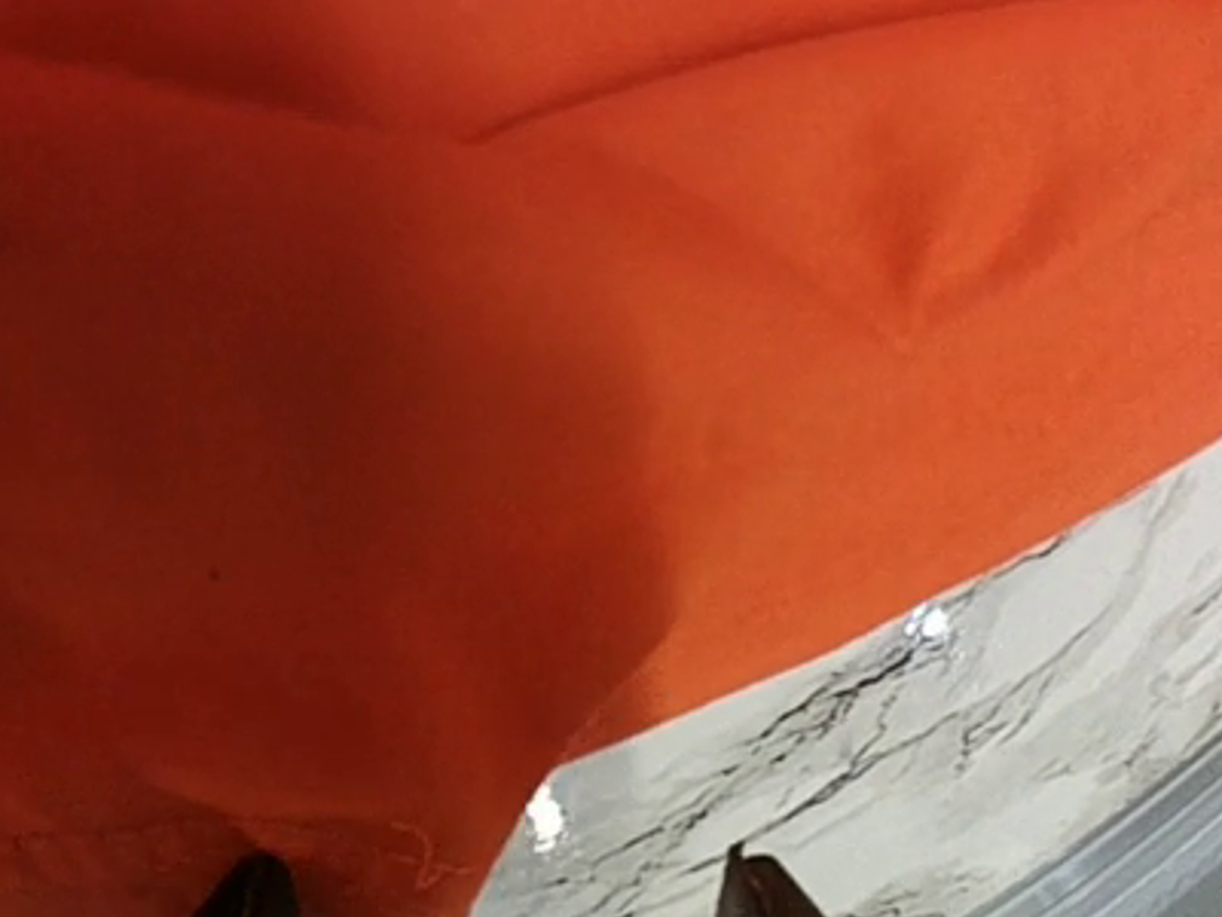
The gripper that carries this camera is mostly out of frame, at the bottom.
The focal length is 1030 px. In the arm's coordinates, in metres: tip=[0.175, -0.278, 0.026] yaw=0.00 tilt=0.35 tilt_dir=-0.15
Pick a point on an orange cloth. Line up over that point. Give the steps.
Orange cloth: pixel (297, 224)
Spot straight below the gripper: (483, 862)
Offset right in the picture ≈ -0.009 m
Offset up in the picture ≈ 0.067 m
Picture right, in the arm's axes = (cos(yaw), sin(yaw)) = (cos(0.00), sin(0.00)) = (1.000, 0.000)
Picture up, in the arm's axes = (-sin(yaw), cos(yaw)) = (0.000, 1.000)
Move = offset right · picture right + offset up · picture up = -0.009 · (1.000, 0.000) + 0.067 · (0.000, 1.000) = (-0.009, 0.067) m
Target = tip + move = (0.175, -0.278) + (-0.009, 0.067) = (0.166, -0.211) m
Distance to move = √((-0.009)² + 0.067²) = 0.068 m
Already lined up (within 0.02 m)? 0.068 ≥ 0.02, so no
